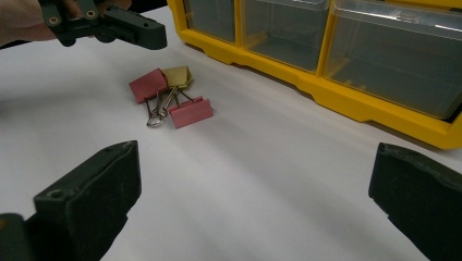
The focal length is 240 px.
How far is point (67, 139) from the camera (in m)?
0.247
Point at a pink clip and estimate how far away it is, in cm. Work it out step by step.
Pixel: (191, 111)
Opposite edges: (172, 118), (209, 105)
Size in pixels = sqrt((209 - 172)^2 + (118 - 105)^2) = 39 px
Real size: about 4.0 cm
Depth = focal length * real size / size in pixels = 240 * 4.0 / 39 = 24.6 cm
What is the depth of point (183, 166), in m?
0.210
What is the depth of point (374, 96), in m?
0.224
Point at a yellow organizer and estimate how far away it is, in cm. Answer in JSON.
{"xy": [347, 48], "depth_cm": 22.0}
